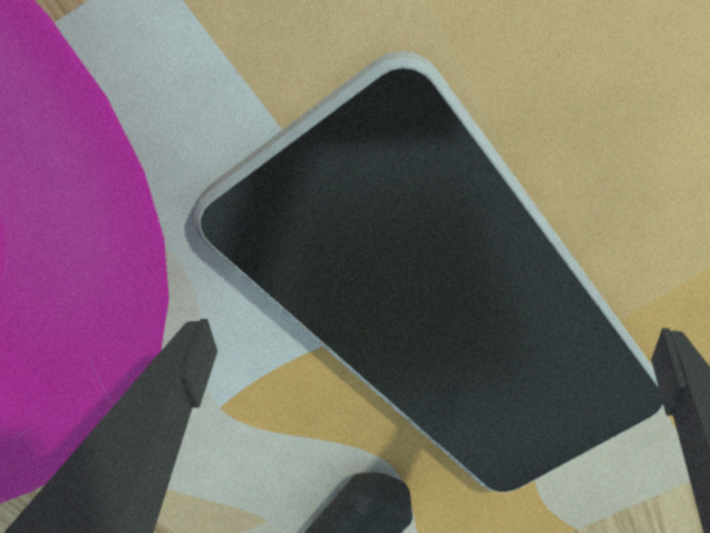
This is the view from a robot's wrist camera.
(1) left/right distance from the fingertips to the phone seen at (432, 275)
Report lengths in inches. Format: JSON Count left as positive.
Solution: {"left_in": 0.1}
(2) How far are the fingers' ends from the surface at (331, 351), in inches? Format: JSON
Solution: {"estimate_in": 2.8}
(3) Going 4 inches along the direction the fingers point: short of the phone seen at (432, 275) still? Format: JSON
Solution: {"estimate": false}
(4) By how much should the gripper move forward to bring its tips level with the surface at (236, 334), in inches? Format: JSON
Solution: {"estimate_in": 1.7}
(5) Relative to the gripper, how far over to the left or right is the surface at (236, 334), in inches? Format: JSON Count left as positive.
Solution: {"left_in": 2.4}
